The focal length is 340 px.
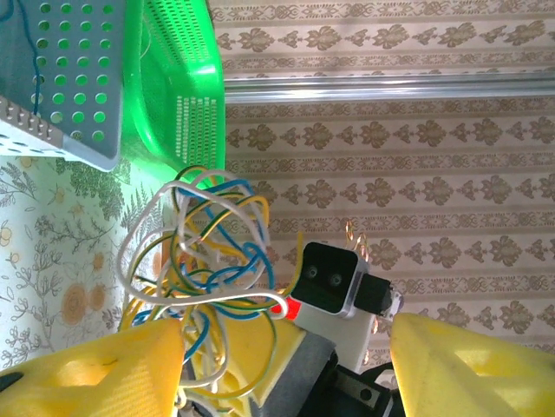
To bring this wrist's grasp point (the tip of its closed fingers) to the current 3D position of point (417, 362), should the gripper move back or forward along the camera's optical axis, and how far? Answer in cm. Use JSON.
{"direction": "back", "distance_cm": 1.8}

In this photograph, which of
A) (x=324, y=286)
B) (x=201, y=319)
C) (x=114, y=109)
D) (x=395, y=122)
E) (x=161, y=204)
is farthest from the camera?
(x=395, y=122)

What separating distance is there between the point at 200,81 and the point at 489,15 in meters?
0.55

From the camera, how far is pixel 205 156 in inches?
23.65

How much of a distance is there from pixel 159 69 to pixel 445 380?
1.954 feet

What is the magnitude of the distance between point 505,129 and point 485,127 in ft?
0.16

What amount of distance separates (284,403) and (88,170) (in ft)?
1.04

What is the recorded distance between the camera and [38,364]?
68 millimetres

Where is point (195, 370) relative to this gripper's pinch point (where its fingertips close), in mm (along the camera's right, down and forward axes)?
(-38, 35, 51)

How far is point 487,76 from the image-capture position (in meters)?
0.80

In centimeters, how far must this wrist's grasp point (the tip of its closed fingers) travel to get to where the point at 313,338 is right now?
6.2

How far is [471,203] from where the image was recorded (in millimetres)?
768

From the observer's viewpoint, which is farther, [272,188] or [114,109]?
[272,188]

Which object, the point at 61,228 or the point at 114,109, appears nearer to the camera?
the point at 114,109

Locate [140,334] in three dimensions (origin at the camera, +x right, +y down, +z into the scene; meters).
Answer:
(-0.033, 0.030, 0.080)

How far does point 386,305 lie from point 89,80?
0.26 metres

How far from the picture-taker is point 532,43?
2.298 ft

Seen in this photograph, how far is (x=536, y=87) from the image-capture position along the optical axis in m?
0.80

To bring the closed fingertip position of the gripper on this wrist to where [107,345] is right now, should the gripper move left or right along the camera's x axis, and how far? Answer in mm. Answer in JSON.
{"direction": "left", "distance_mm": 40}

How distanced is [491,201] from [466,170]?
8.7 centimetres

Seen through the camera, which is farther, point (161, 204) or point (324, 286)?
point (161, 204)

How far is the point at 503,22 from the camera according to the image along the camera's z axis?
64.0 cm

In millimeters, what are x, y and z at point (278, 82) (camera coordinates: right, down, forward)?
(-4, -298, 799)

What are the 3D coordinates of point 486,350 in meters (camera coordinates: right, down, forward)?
(0.043, 0.030, 0.070)

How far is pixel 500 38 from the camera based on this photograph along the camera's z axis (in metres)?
0.68

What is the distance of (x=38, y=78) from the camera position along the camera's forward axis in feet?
0.79

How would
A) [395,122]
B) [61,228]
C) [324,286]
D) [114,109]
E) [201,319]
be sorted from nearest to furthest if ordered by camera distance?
[201,319]
[324,286]
[114,109]
[61,228]
[395,122]
